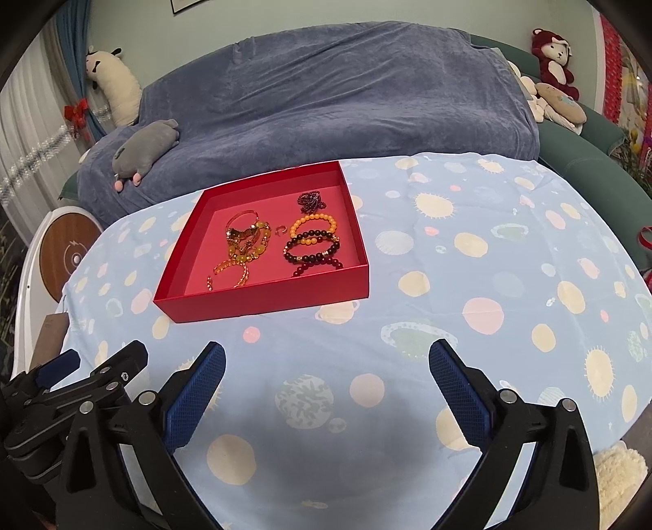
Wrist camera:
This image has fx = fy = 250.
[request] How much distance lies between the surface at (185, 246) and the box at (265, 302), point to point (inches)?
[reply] 6.7in
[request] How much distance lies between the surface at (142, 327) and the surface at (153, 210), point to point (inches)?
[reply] 14.8in
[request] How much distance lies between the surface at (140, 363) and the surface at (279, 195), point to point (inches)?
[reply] 14.0in
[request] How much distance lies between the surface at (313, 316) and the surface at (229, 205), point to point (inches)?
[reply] 11.2in
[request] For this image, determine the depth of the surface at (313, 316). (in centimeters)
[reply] 25.6cm
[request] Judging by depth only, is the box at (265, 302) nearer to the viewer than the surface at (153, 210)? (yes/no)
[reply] yes
